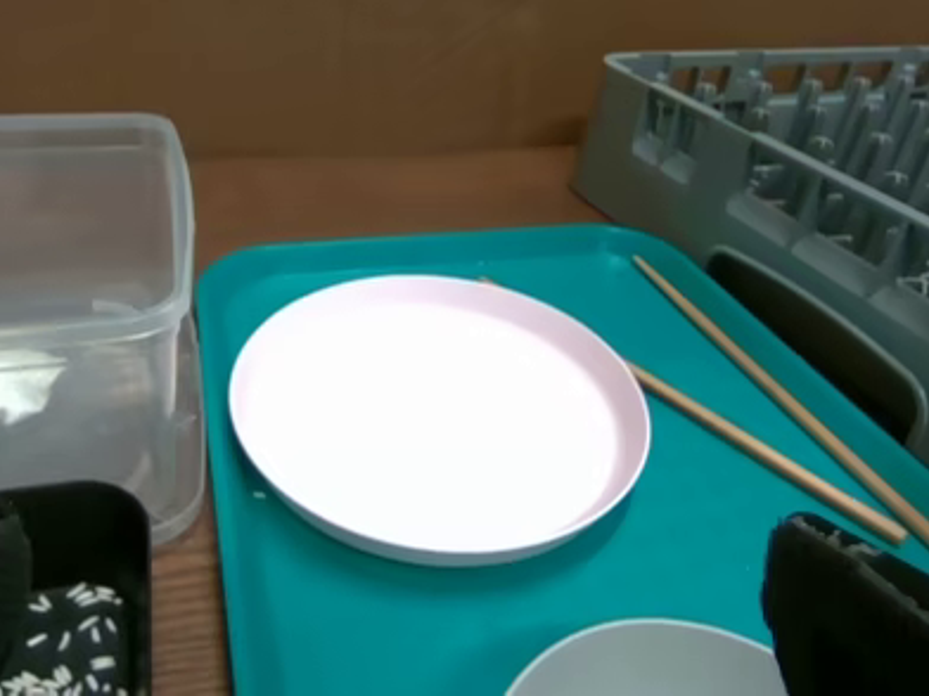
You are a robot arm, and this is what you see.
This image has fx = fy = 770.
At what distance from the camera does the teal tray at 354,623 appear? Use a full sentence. The teal tray at 354,623 sits 269 mm from the camera.
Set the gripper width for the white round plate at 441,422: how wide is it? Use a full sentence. The real-world width of the white round plate at 441,422 is close to 182 mm.
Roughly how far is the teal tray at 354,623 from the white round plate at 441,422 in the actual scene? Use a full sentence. The estimated distance from the white round plate at 441,422 to the teal tray at 354,623 is 109 mm.
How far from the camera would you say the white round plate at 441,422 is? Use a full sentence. From the lens, the white round plate at 441,422 is about 356 mm away.
